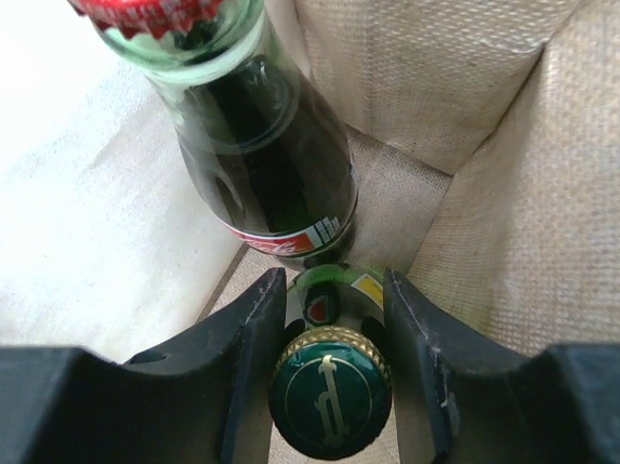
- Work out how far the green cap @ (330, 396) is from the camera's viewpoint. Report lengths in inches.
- 3.8 in.
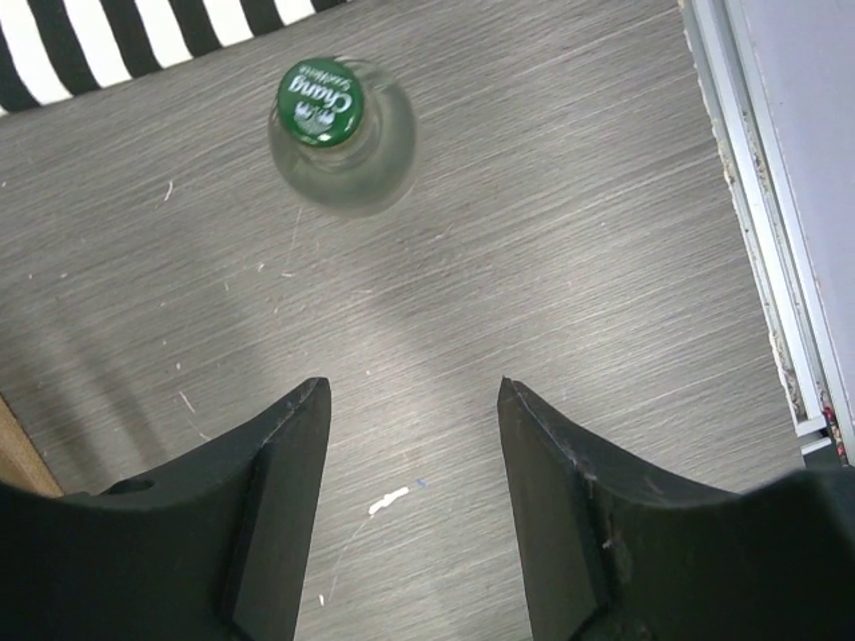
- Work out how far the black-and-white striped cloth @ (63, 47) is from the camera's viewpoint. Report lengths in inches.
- 11.8 in.
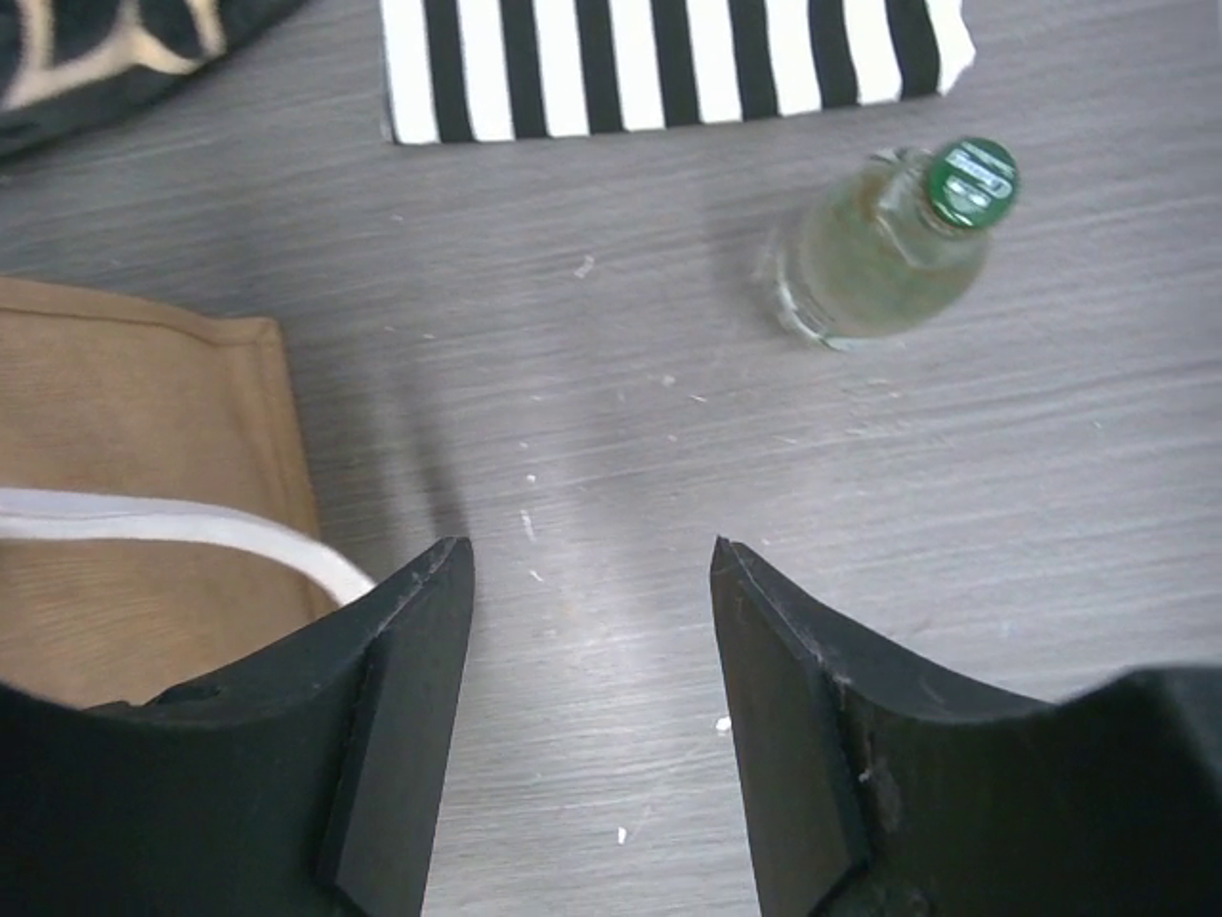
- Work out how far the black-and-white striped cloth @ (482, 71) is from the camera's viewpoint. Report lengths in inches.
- 14.7 in.
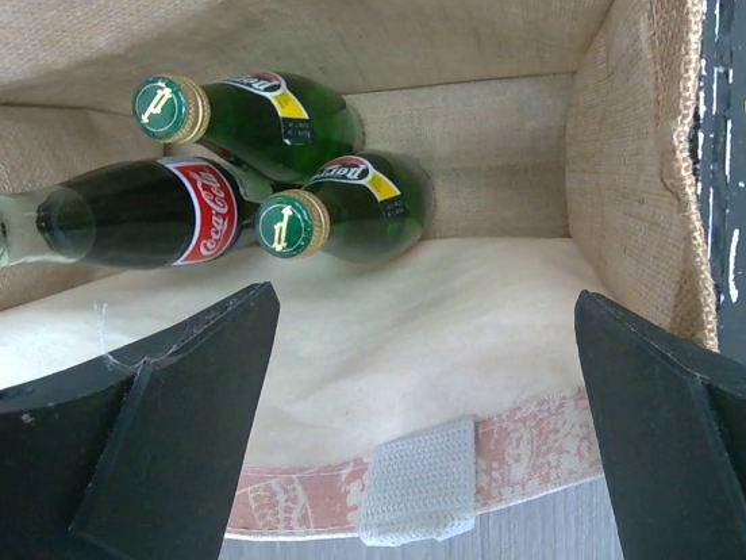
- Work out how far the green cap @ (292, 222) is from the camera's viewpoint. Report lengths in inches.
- 8.1 in.
